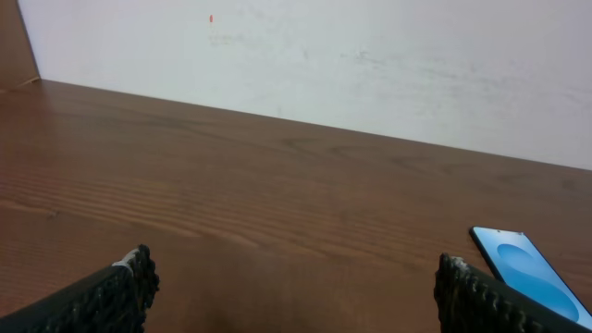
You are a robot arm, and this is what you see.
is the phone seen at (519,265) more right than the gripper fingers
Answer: Yes.
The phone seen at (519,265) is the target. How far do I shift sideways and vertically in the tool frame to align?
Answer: Shift 25.3 centimetres to the right and 17.9 centimetres down.
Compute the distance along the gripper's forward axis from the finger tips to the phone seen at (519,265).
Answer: 18.6 centimetres along the approach axis.
